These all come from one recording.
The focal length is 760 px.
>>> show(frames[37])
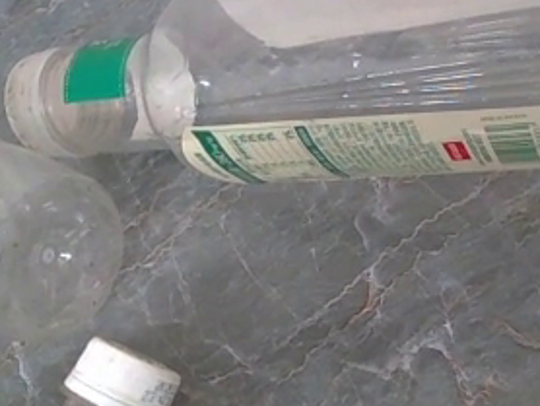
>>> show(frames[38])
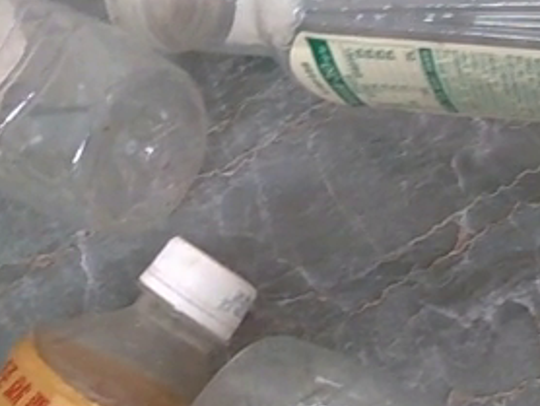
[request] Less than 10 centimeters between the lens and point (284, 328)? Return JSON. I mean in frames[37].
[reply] {"estimate": false}
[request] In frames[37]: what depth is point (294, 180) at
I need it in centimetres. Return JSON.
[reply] {"estimate_cm": 25.8}
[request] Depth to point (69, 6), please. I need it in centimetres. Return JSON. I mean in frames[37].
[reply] {"estimate_cm": 36.4}
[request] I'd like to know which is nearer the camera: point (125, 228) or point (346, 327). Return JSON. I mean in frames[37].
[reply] {"estimate": "point (346, 327)"}
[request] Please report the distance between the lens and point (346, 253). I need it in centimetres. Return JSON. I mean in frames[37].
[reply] {"estimate_cm": 25.7}
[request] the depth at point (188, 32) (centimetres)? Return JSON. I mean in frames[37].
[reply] {"estimate_cm": 23.9}
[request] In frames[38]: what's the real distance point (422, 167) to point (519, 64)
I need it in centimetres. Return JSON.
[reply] {"estimate_cm": 6.1}
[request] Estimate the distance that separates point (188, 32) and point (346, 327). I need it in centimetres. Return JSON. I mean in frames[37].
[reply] {"estimate_cm": 10.5}
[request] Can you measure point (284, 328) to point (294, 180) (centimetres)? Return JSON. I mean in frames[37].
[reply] {"estimate_cm": 5.0}
